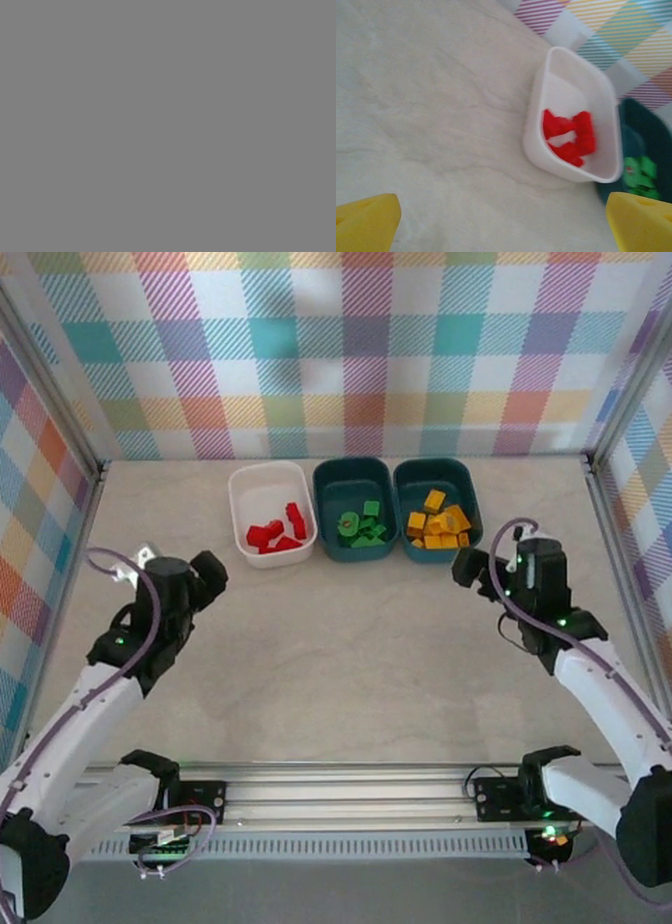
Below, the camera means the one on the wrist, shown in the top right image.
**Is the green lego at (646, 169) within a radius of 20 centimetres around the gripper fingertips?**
no

